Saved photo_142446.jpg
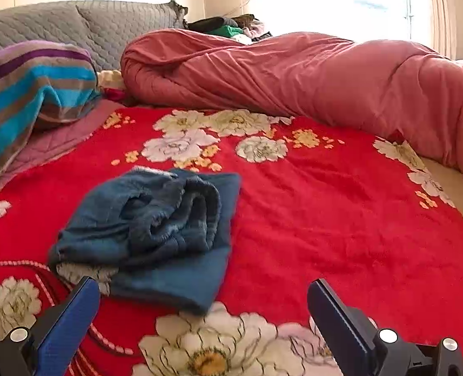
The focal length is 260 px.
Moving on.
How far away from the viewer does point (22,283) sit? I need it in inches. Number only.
8.6
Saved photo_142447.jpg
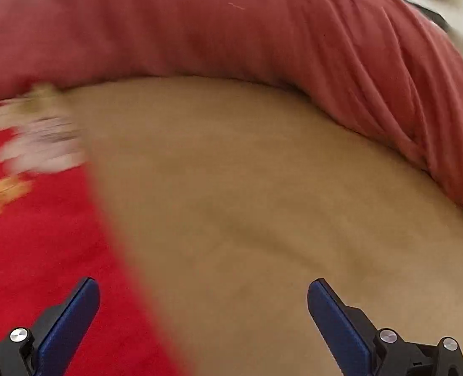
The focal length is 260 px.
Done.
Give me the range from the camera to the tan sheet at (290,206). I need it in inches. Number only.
8.3
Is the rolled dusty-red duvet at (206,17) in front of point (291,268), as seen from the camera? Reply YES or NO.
NO
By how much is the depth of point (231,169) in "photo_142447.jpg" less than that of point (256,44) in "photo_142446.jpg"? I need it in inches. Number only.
20.9
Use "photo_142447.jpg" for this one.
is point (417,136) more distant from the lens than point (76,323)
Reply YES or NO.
YES
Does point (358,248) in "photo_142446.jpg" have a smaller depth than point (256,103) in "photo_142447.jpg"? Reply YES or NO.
YES
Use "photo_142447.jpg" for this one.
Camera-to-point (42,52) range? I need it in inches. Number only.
12.1
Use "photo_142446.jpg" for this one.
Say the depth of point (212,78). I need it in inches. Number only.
28.5
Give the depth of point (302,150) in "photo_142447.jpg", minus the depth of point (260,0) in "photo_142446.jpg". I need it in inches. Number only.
-77.9
